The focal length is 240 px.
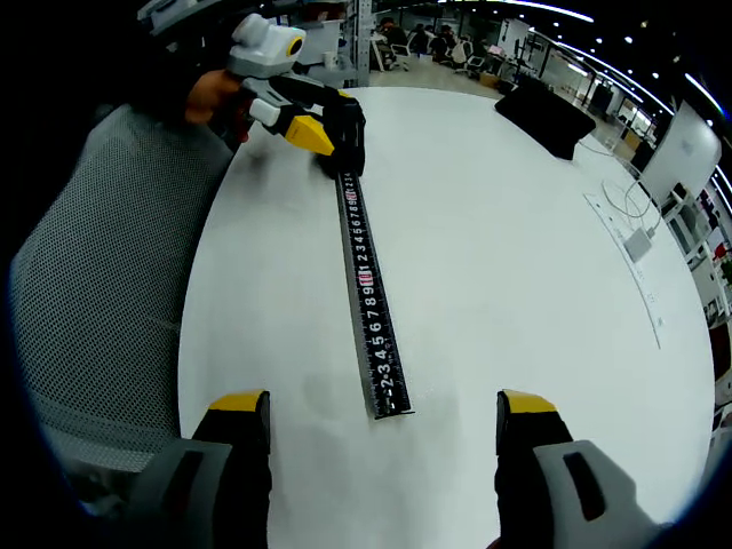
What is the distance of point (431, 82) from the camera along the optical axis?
2.561 m

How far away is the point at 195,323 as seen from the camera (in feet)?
0.561

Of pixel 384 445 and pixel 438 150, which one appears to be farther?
pixel 438 150

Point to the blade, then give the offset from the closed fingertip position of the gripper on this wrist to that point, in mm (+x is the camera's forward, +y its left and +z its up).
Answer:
(370,287), offset (52, 8, 57)

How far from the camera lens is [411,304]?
185 millimetres

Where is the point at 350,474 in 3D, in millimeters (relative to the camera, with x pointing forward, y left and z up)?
(123, 16, -128)

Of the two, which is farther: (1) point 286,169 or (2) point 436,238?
(1) point 286,169

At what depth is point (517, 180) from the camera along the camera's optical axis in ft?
0.917

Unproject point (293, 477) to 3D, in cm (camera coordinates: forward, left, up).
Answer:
(11.9, 5.6, -13.4)

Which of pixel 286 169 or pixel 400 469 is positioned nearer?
pixel 400 469

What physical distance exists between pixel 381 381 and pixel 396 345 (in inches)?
1.02

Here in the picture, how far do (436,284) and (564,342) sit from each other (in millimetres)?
137

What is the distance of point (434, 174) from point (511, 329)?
199 millimetres

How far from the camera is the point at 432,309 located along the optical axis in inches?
7.24

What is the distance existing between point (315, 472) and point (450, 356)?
0.128 metres

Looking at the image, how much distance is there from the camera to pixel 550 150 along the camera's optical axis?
0.349 m

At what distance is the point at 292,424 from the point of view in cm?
13.9

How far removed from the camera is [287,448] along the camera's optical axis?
12.9cm
